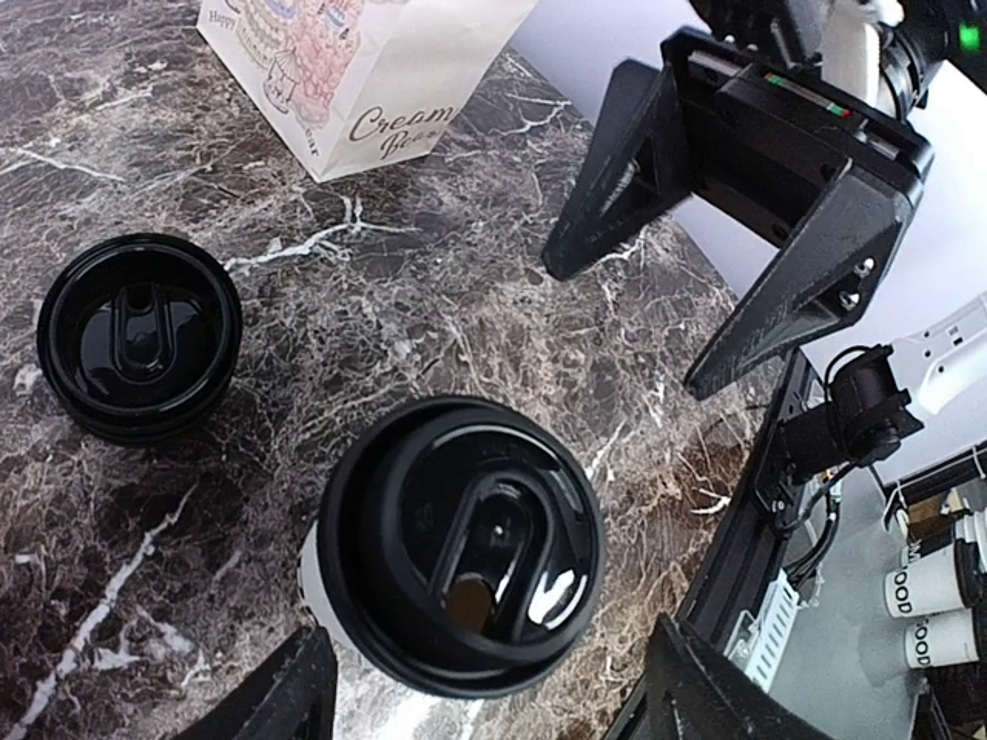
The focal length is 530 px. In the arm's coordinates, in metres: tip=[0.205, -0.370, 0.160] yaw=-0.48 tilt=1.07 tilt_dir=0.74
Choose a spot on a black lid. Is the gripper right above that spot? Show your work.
Black lid: pixel (142, 322)
Going straight down, the gripper lands at: (432, 654)
Error right in the image: about -0.103 m
Error up in the image: about 0.119 m
Image right, in the arm's axes = (cos(yaw), sin(yaw)) = (cos(-0.48), sin(-0.48)) = (0.887, -0.462)
Image up, in the arm's axes = (-sin(yaw), cos(yaw)) = (0.462, 0.887)
Move = error right * image right + error up * image up = -0.103 * (0.887, -0.462) + 0.119 * (0.462, 0.887) = (-0.036, 0.153) m
New position = tip + move = (0.205, -0.370) + (-0.036, 0.153) = (0.169, -0.217) m
Distance to move = sqrt((-0.036)^2 + 0.153^2) = 0.157 m
Lined up (within 0.02 m)? 0.157 >= 0.02, so no
